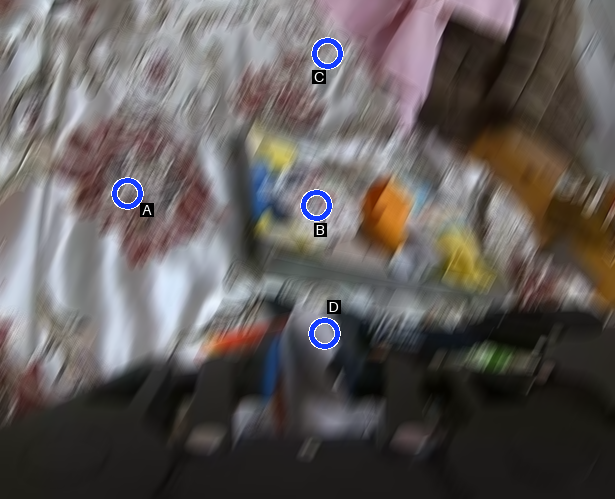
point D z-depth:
15.2 cm
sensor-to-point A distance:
23.1 cm
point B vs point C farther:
point C
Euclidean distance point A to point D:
17.8 cm
